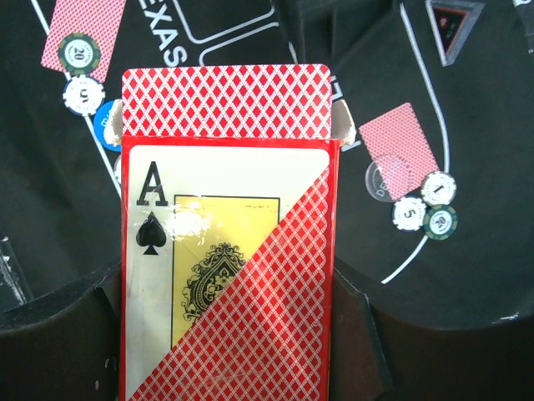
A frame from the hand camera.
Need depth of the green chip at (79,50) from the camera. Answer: It's roughly 350 mm from the lens.
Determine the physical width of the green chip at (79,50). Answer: Around 40 mm, I'd say.
